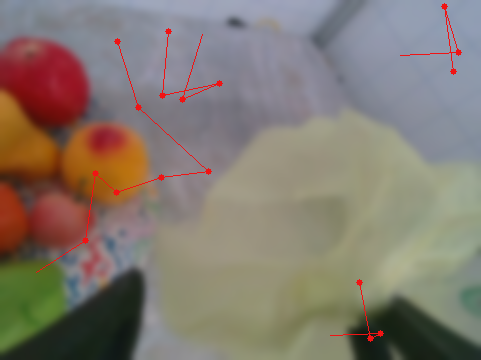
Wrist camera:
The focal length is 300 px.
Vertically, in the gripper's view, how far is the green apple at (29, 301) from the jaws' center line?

down by 50 mm

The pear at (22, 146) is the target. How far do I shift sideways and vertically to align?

left by 152 mm, up by 2 mm

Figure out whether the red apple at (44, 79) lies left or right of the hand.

left

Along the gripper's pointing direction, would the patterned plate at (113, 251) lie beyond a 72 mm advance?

yes

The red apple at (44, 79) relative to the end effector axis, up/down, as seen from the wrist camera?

up by 41 mm

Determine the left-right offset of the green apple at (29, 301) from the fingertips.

left by 109 mm

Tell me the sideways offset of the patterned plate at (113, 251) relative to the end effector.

left by 106 mm

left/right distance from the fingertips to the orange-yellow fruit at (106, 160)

left by 100 mm

